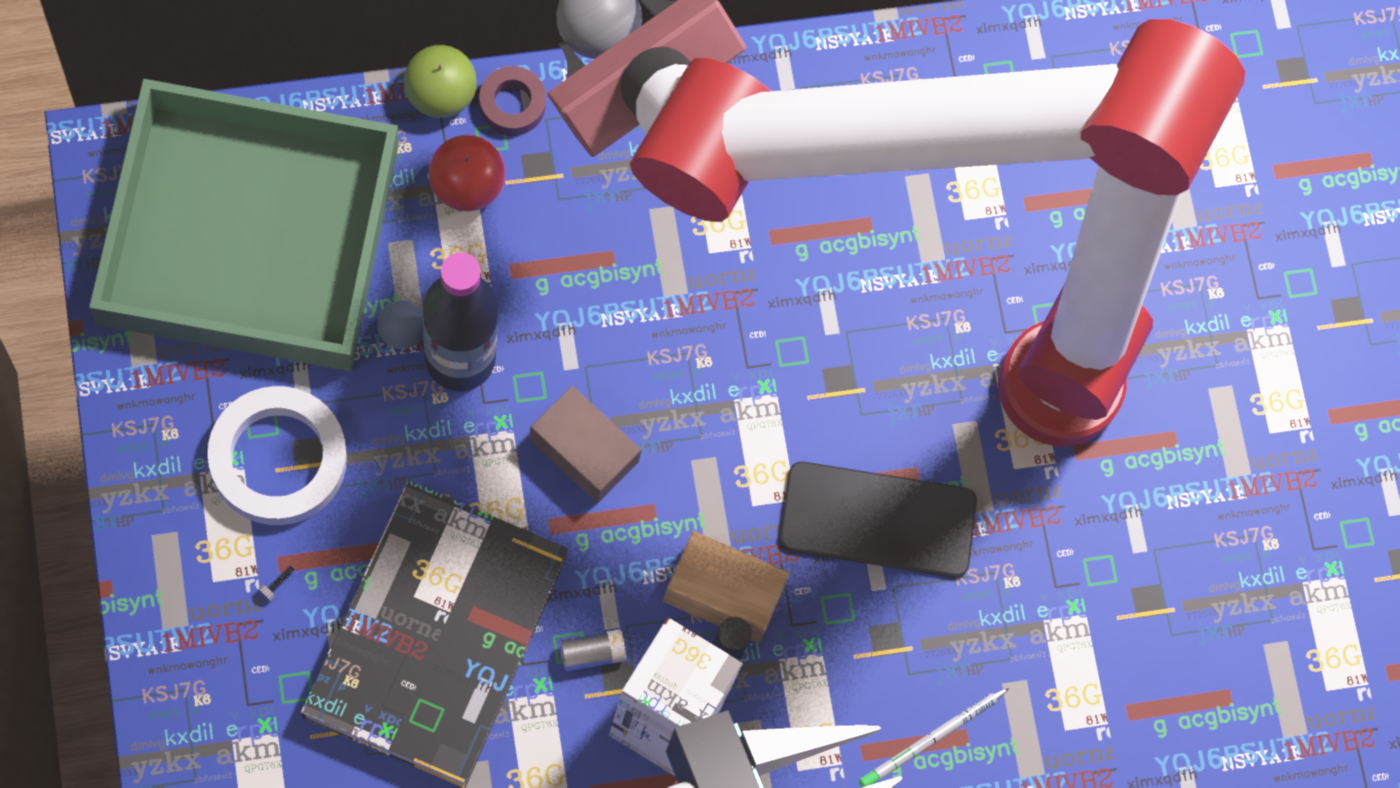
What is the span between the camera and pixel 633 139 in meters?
2.599

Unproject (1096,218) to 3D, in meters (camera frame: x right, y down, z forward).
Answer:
(0.283, -0.125, 2.151)

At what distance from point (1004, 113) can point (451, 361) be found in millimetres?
608

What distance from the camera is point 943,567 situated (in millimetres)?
2507

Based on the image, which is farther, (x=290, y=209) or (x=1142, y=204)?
(x=290, y=209)

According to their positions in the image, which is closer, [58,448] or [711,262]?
[711,262]

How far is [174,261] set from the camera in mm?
2534

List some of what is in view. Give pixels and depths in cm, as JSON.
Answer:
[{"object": "battery", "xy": [592, 650], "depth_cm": 244.7}, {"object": "bolt", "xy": [275, 584], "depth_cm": 245.8}]

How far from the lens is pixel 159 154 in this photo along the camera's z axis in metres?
2.559

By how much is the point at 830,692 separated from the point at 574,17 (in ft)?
1.949

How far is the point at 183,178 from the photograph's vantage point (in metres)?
2.555

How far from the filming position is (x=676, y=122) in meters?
2.118

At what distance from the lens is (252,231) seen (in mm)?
2546

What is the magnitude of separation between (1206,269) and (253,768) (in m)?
0.916

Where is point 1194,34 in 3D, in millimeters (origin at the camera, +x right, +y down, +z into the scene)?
(325, -236, 1978)

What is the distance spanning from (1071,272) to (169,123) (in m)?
0.799

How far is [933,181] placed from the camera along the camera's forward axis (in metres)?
2.610

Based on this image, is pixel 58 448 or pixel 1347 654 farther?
pixel 58 448
